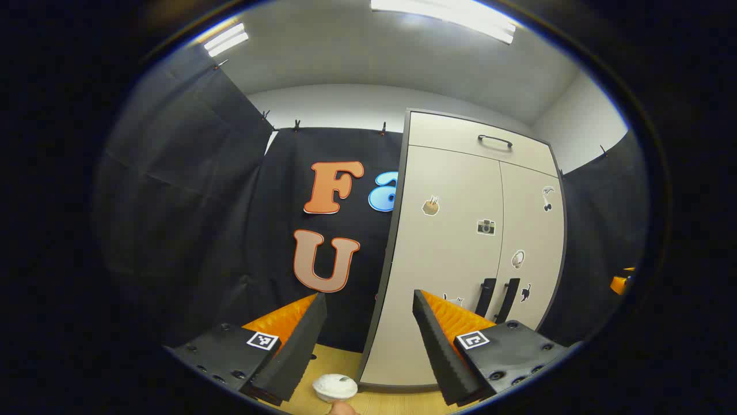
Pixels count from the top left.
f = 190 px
### Now find how far pixel (237,225) is from pixel (379,82). Report lengths in millimetres.
2061

### Now find how far pixel (244,224) is from pixel (389,153). Report lengths in millimetres.
781

### Now find how far pixel (502,227) is from pixel (281,146). Report lengths in millimetres.
1039

